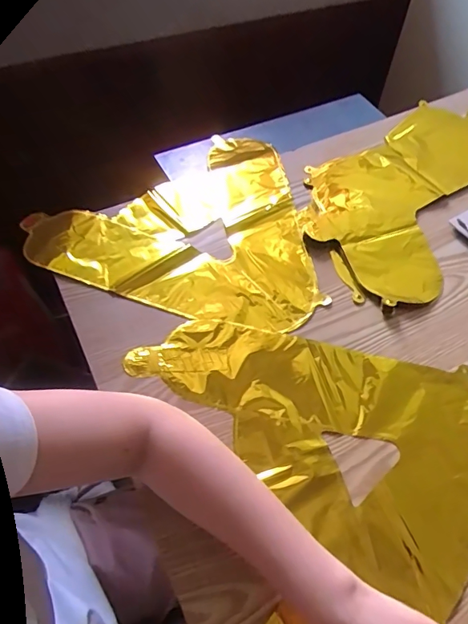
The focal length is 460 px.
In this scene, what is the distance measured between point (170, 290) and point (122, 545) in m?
0.297

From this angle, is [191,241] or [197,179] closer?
[191,241]

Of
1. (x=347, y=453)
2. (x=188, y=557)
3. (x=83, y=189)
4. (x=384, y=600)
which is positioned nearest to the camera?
(x=384, y=600)

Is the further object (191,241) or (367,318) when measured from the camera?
(191,241)

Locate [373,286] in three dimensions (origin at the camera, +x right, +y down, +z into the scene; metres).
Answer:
(0.176, -0.032, 0.586)

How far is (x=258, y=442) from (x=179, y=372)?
0.116 meters

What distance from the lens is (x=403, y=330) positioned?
1.811 feet

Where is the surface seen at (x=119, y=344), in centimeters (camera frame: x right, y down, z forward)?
(-13.0, 3.7, 52.7)

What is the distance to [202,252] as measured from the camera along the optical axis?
614 millimetres

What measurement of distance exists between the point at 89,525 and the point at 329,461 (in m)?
0.302

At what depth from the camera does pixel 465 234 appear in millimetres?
631

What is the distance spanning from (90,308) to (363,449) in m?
0.349

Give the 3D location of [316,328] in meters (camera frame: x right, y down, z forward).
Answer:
(0.098, 0.020, 0.551)

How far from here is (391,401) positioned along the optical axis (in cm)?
49.8

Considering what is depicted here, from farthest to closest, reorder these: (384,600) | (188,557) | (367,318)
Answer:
(367,318), (188,557), (384,600)

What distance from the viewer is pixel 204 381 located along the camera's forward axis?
511 mm

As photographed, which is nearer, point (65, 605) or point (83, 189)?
point (65, 605)

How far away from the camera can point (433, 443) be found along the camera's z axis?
473 millimetres

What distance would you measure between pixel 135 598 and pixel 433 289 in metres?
0.515

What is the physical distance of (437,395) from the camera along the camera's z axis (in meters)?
0.506

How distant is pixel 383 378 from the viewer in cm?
51.8

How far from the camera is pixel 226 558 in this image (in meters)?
0.410

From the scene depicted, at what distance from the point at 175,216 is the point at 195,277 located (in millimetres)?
115
